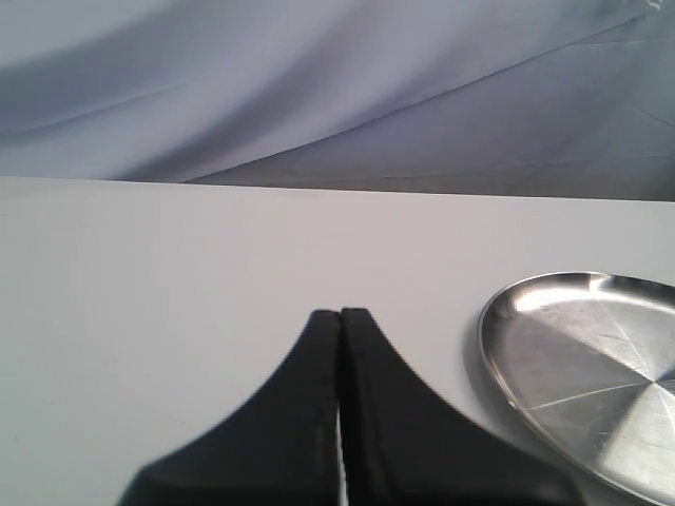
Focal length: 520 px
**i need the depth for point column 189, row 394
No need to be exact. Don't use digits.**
thirty-six centimetres

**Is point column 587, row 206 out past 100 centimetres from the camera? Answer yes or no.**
no

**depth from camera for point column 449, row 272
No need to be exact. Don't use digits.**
fifty centimetres

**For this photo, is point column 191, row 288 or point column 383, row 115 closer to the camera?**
point column 191, row 288

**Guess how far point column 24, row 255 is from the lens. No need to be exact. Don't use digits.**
fifty-one centimetres

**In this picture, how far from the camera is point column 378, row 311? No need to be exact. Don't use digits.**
forty-four centimetres

